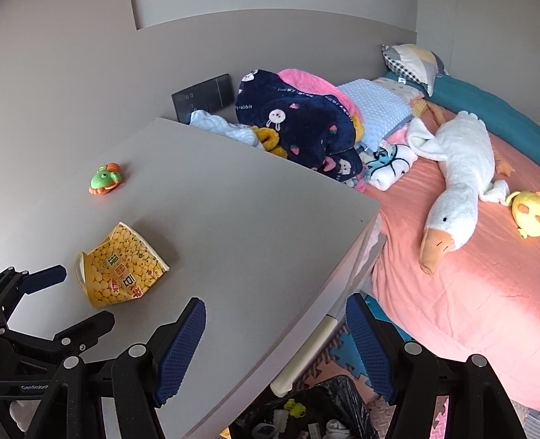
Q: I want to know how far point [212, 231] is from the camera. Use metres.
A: That's 0.240 m.
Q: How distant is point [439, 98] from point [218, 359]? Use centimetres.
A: About 172.4 cm, straight-line.
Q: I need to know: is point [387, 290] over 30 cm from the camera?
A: yes
